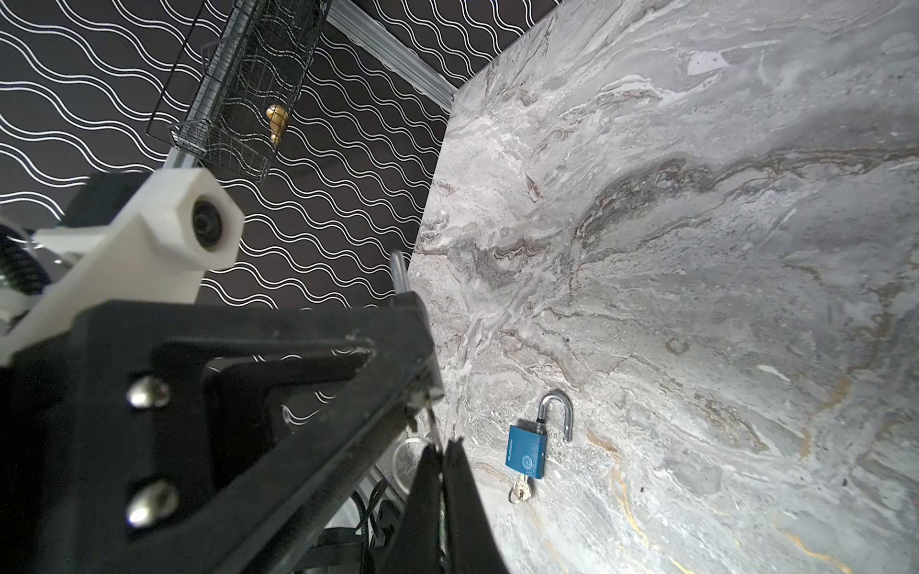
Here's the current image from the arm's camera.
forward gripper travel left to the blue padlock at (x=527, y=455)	13 cm
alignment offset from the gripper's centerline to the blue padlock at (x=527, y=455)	8 cm right and 18 cm down
